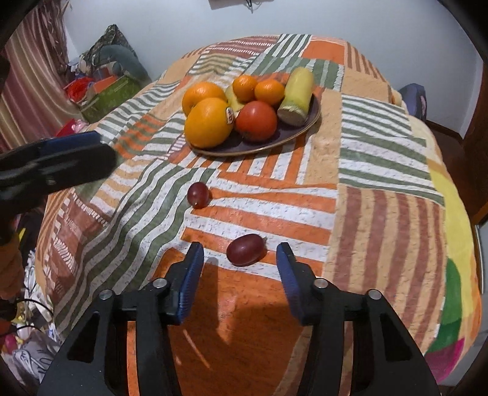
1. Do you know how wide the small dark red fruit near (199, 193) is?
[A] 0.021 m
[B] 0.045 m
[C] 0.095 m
[A]
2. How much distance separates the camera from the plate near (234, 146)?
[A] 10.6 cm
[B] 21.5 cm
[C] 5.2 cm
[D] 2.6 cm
[B]
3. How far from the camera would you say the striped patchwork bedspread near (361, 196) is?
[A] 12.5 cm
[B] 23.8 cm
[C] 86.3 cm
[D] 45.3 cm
[A]
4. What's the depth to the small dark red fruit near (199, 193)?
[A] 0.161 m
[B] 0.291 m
[A]
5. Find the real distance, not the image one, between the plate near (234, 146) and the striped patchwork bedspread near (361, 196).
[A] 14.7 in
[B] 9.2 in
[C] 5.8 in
[C]
